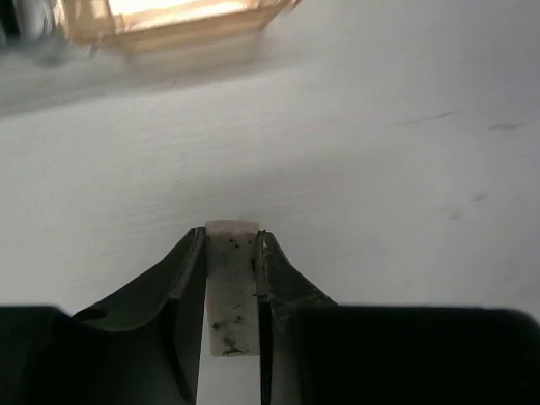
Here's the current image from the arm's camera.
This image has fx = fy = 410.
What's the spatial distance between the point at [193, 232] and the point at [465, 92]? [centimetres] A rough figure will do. 17 cm.
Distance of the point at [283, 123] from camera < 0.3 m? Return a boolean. True
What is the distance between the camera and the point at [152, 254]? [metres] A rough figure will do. 0.22 m.
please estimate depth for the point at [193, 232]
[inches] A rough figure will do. 6 in.
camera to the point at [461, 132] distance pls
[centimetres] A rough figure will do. 22 cm.
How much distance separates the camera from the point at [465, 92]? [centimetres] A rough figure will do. 22 cm.
